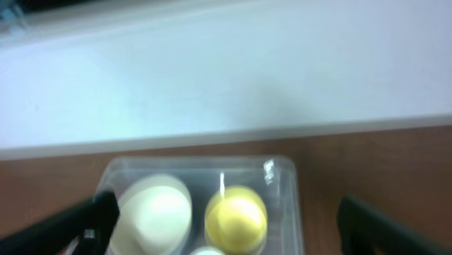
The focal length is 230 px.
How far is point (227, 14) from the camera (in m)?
0.398
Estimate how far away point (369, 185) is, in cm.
49.1
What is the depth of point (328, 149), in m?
0.568
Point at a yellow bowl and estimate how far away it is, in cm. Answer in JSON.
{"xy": [236, 212], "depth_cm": 44.5}
